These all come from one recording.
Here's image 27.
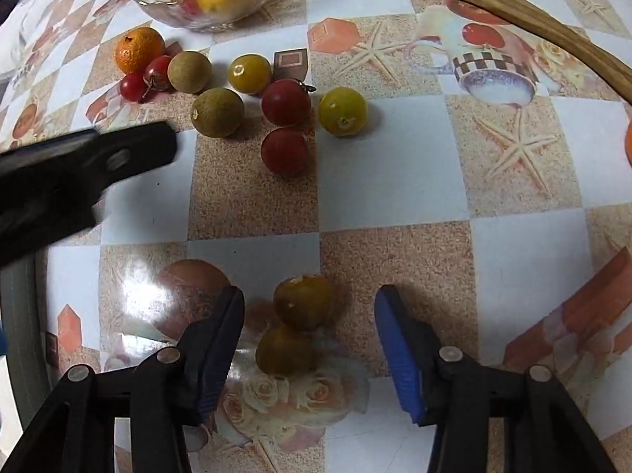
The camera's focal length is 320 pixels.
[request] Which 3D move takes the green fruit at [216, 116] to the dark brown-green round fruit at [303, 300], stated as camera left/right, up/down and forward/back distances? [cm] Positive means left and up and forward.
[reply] (-4.1, -7.8, -2.5)
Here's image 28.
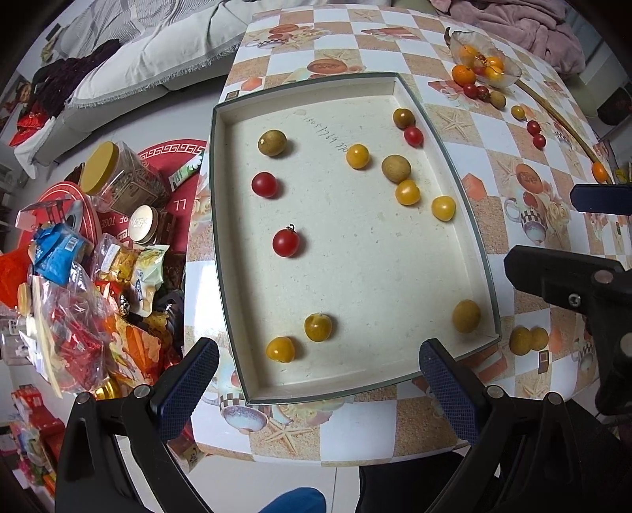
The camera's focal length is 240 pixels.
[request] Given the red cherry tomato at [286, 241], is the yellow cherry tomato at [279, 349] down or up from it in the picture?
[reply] down
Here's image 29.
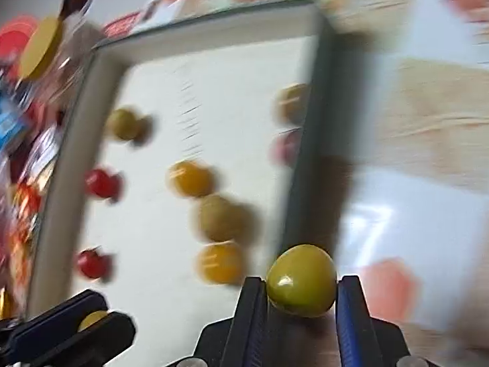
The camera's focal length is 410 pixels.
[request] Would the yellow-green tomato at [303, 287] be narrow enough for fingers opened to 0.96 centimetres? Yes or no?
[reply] No
